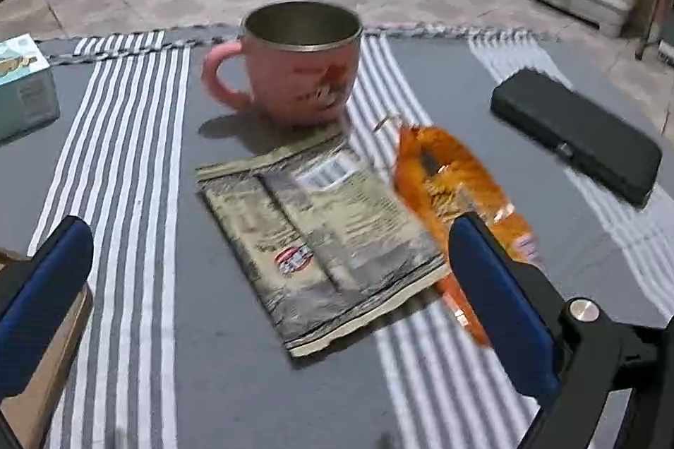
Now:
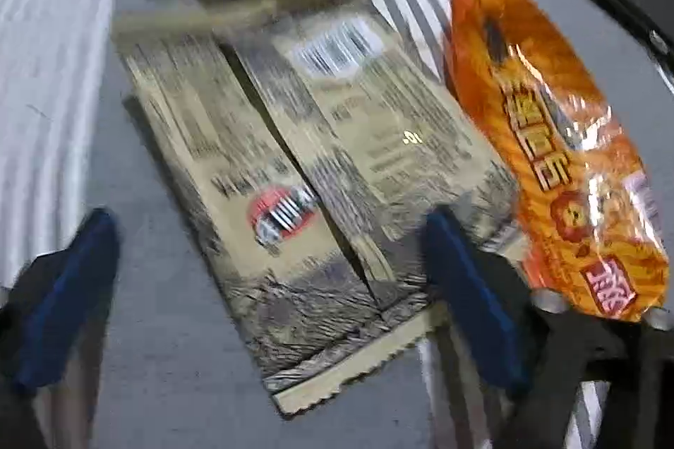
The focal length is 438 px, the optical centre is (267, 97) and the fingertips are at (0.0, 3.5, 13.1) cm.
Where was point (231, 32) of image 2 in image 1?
[263, 161]
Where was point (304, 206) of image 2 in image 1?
[305, 255]
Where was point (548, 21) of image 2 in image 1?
[465, 149]
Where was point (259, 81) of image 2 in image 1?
[280, 193]
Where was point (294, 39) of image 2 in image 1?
[301, 170]
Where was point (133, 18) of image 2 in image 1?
[205, 163]
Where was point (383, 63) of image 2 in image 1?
[355, 179]
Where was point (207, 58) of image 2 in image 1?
[248, 182]
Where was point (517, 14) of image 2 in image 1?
[444, 146]
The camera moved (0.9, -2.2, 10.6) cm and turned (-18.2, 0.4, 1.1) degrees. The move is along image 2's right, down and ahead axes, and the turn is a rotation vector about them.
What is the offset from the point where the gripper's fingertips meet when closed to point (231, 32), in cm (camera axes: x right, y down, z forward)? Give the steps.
Same point in image 1: (263, 161)
Lens distortion: small
With the camera's turn undone = (263, 161) rotated by (18.2, -0.4, -1.1) degrees = (260, 21)
Shift in x = 260 − 231 = 29 px
Pixels from centre = 260 − 267 = -7 px
Depth = (focal length × move right − pixels from centre × move ahead) ÷ shift = (438 × 0.9 − (-7) × 10.6) ÷ 29 = (394.2 − (-74.2)) ÷ 29 = 468.4 ÷ 29 = 16.2 cm
Right of the camera = (x − centre x) × depth ÷ focal length = (231 − 267) × 16.2 ÷ 438 = -1.3 cm
Down from the camera = (y − centre y) × depth ÷ focal length = (32 − 97) × 16.2 ÷ 438 = -2.4 cm
From the fingertips = (right, down, depth) − fingertips = (-1.3, -2.4, 16.2) − (0.0, 3.5, 13.1) = (-1.3, -5.9, 3.1) cm
Would the fingertips close on that exact spot? no
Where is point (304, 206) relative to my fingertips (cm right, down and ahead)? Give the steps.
Same point in image 1: (305, 255)
Lens distortion: too large to triangulate
Depth by eye ≈ 11.7 cm
Right of the camera = (x − centre x) × depth ÷ focal length = (304 − 267) × 11.7 ÷ 438 = 1.0 cm
Down from the camera = (y − centre y) × depth ÷ focal length = (206 − 97) × 11.7 ÷ 438 = 2.9 cm
From the fingertips = (right, down, depth) − fingertips = (1.0, 2.9, 11.7) − (0.0, 3.5, 13.1) = (1.0, -0.6, -1.4) cm
Would the fingertips close on that exact spot? yes
